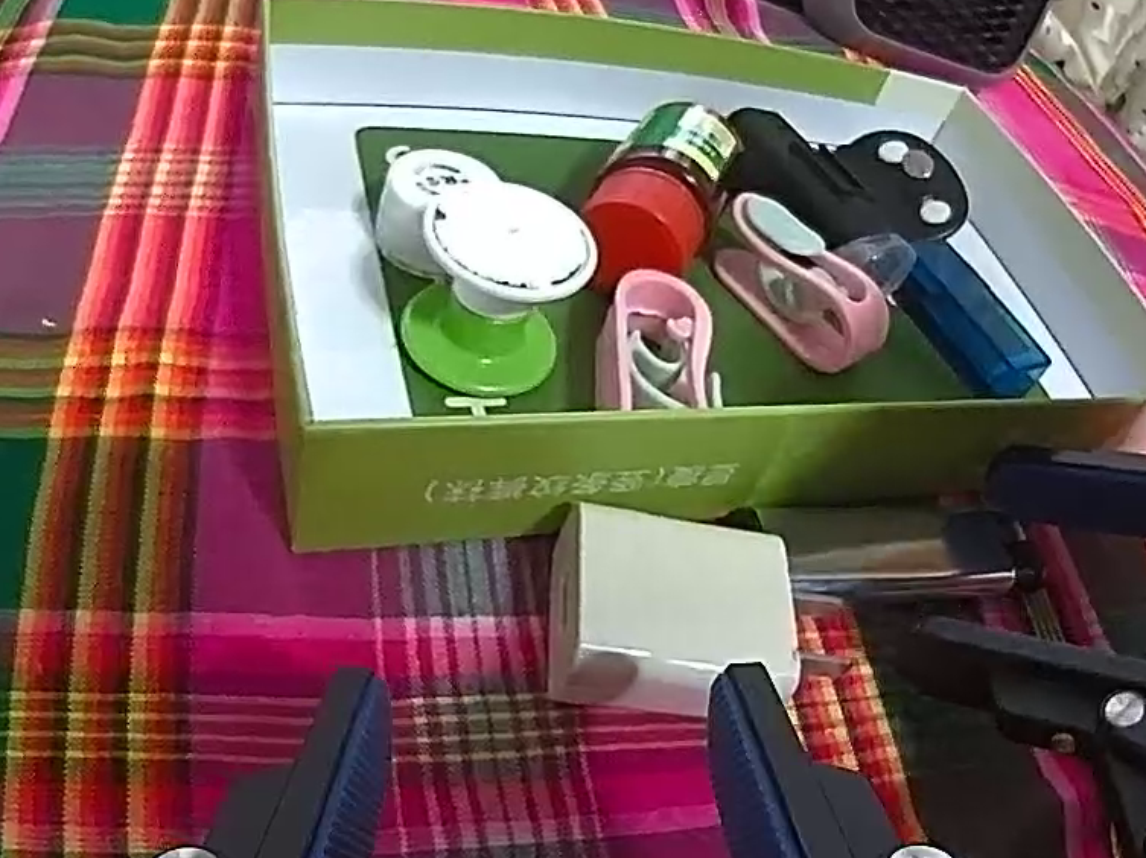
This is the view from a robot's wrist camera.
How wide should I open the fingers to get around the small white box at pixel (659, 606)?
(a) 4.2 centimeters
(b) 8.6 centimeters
a

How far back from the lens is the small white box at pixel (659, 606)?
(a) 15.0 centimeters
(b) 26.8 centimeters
a

